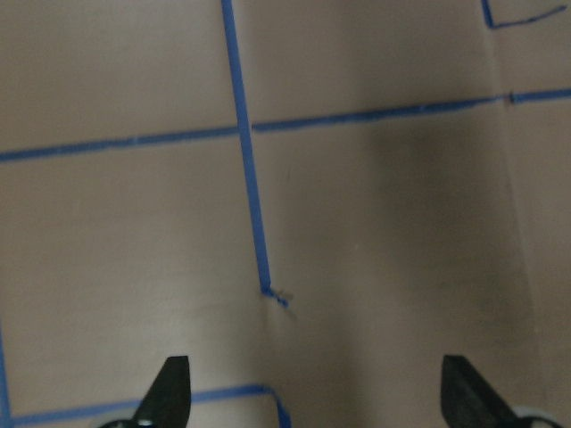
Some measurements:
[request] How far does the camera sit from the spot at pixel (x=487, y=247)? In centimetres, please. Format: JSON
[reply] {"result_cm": 38.2}
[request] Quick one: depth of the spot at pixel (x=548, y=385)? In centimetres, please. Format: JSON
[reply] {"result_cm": 36.7}
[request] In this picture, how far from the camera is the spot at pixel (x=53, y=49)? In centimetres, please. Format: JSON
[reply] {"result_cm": 39.1}
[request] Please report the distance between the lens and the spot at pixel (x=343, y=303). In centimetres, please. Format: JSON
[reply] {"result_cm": 36.7}
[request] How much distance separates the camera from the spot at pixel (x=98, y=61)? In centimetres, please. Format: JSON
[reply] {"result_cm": 39.1}
